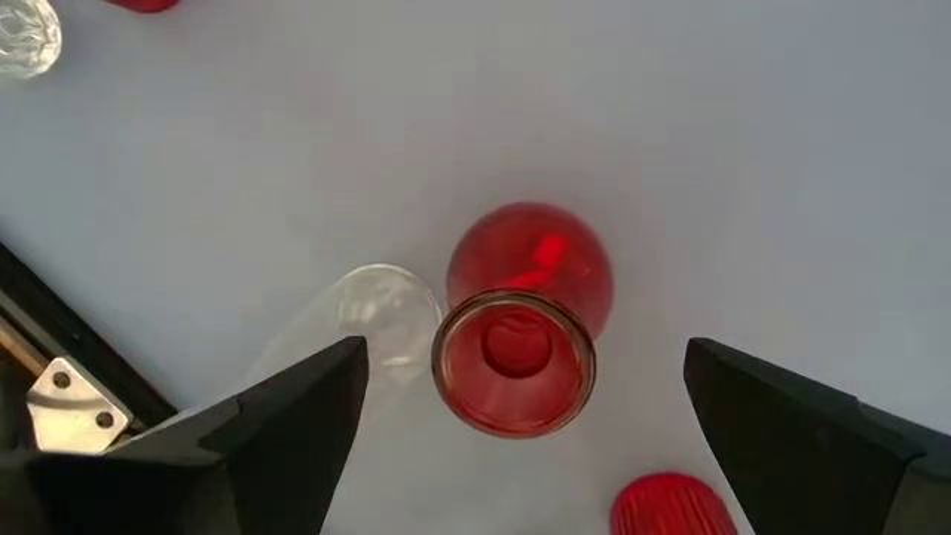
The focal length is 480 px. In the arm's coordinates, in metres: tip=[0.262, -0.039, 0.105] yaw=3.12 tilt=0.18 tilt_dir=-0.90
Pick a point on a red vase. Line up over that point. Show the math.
Red vase: at (513, 250)
Going straight down, the gripper lands at: (526, 325)
Gap right in the image ~ -0.007 m
Gap up in the image ~ 0.010 m
Image right, in the arm's axes = (cos(yaw), sin(yaw)) = (cos(3.12), sin(3.12)) = (-1.000, 0.022)
Image up, in the arm's axes = (-sin(yaw), cos(yaw)) = (-0.022, -1.000)
Move = gap right * image right + gap up * image up = -0.007 * (-1.000, 0.022) + 0.010 * (-0.022, -1.000) = (0.007, -0.010) m
Goal = tip + move = (0.262, -0.039) + (0.007, -0.010) = (0.269, -0.049) m
Distance to move = sqrt(0.007**2 + (-0.010)**2) = 0.012 m
Already lined up (within 0.02 m)? 0.012 < 0.02, so yes
